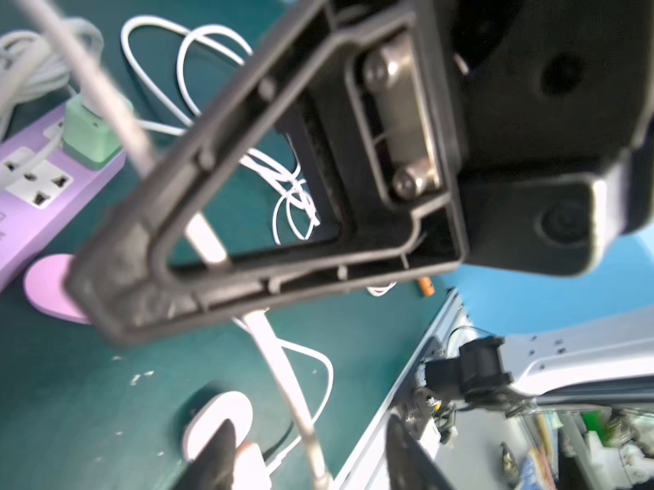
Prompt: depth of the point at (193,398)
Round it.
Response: 22cm

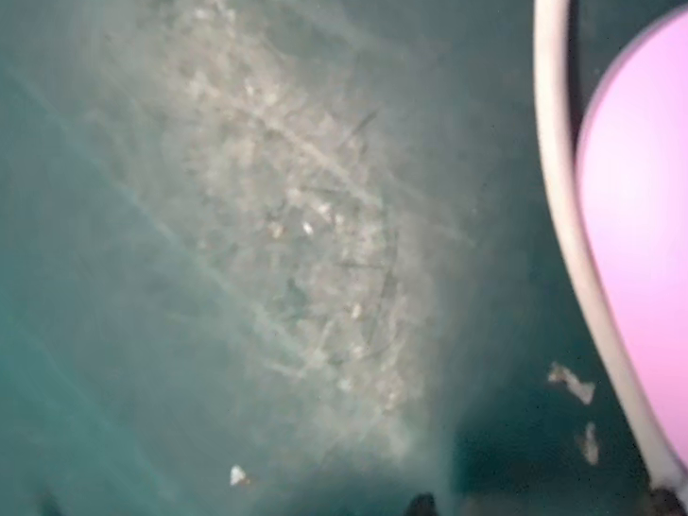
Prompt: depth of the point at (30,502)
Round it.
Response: 14cm

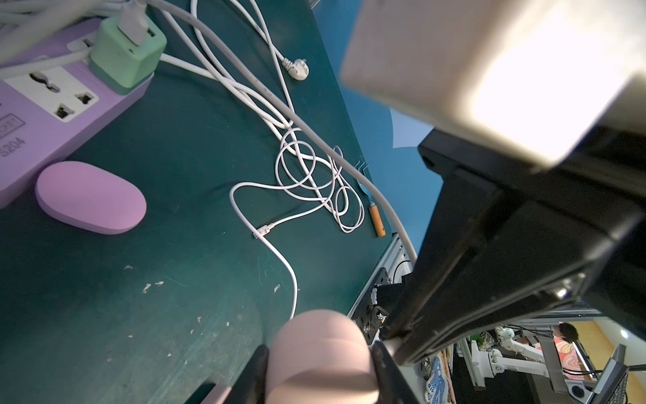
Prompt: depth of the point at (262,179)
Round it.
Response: 32cm

